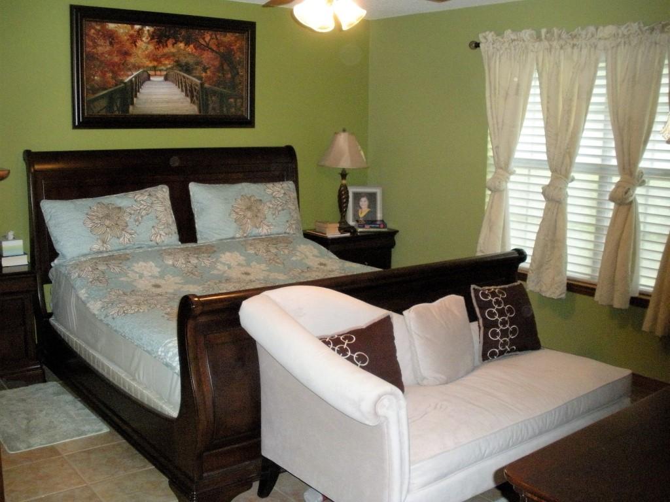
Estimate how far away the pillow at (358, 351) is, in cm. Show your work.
Edges: (377, 319), (402, 392)
Physical size: about 30.6 cm
Size in the image = sqrt((402 - 377)^2 + (392 - 319)^2) = 77 px
Focal length: about 700 px
Depth = focal length * physical size / size in the image = 700 * 30.6 / 77 = 278.2 cm
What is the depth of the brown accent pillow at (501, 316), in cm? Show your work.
Edges: (501, 285), (511, 354)
Physical size: about 34.6 cm
Size in the image = sqrt((511 - 501)^2 + (354 - 285)^2) = 70 px
Depth = focal length * physical size / size in the image = 700 * 34.6 / 70 = 346.0 cm
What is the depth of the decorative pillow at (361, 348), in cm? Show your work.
Edges: (377, 319), (401, 392)
Physical size: about 30.5 cm
Size in the image = sqrt((401 - 377)^2 + (392 - 319)^2) = 77 px
Depth = focal length * physical size / size in the image = 700 * 30.5 / 77 = 277.3 cm
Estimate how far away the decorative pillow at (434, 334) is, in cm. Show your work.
Edges: (433, 301), (449, 382)
Physical size: about 36.8 cm
Size in the image = sqrt((449 - 433)^2 + (382 - 301)^2) = 83 px
Depth = focal length * physical size / size in the image = 700 * 36.8 / 83 = 310.4 cm
